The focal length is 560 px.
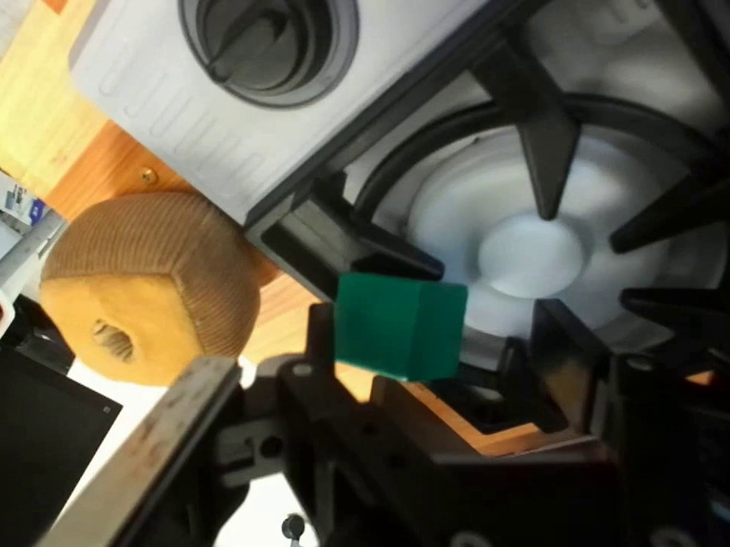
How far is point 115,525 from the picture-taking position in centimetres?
7.8

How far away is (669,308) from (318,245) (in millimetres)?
103

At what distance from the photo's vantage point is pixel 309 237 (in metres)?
0.178

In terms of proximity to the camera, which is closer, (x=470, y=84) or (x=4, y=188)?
(x=470, y=84)

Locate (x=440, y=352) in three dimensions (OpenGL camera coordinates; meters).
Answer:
(0.023, -0.024, -0.169)

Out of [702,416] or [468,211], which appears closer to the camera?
[702,416]

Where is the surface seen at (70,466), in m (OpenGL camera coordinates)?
(-0.629, -0.413, -1.172)

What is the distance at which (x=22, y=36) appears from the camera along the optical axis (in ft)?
0.586

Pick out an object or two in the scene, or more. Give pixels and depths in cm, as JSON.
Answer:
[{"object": "grate", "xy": [547, 153], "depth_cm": 13.4}, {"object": "block", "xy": [398, 327], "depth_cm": 16.2}]

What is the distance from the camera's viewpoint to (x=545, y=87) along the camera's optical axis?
0.126 m

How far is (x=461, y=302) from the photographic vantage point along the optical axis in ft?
0.563

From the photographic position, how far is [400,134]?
0.507ft

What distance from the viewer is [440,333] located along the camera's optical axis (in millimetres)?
168

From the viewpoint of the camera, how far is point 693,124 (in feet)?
0.437

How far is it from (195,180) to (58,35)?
62 mm

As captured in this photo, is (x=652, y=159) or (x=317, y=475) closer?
(x=317, y=475)

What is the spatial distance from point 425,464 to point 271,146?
11.3 cm

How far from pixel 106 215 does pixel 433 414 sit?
170mm
